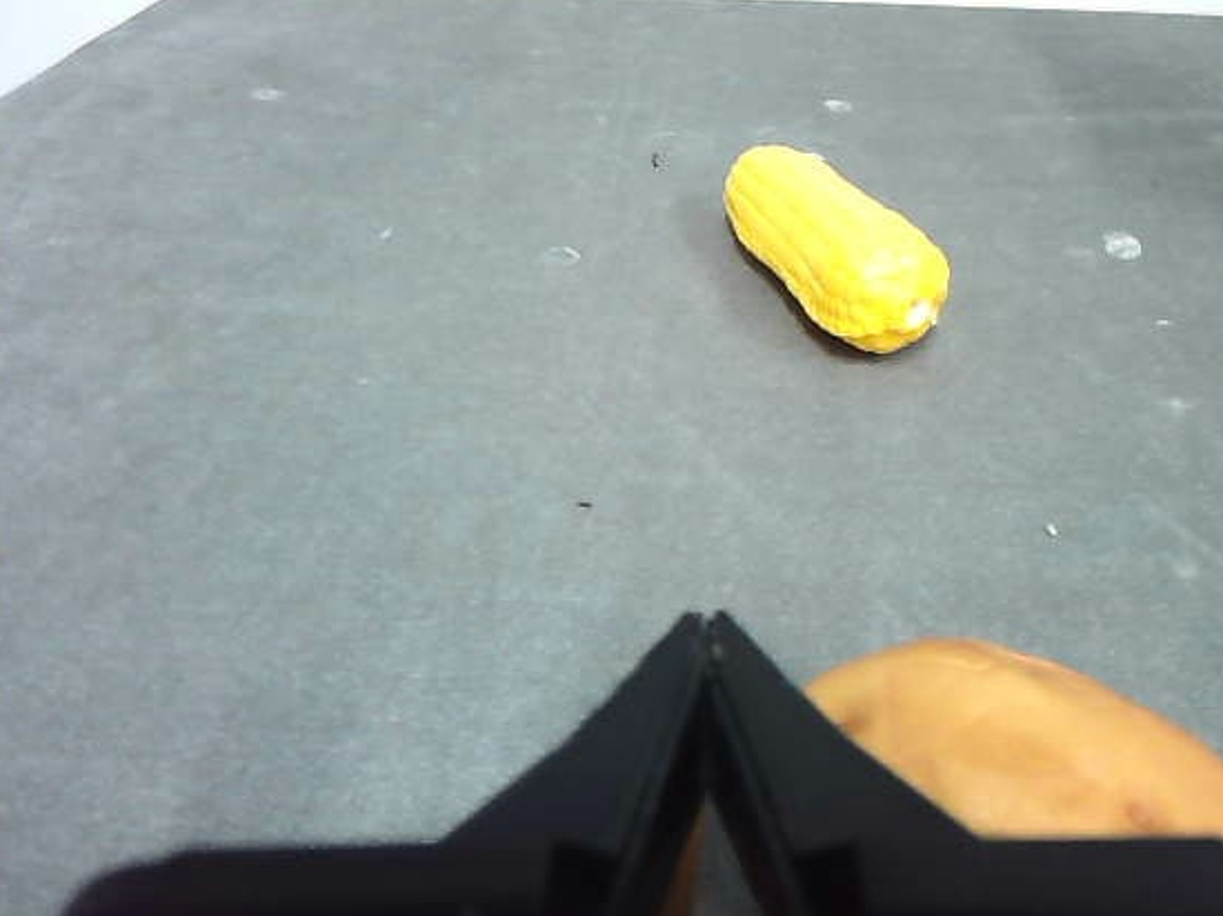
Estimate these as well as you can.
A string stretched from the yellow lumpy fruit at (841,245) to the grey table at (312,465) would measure 0.183 m.
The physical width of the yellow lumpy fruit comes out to 0.046 m.
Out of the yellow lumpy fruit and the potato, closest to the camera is the potato.
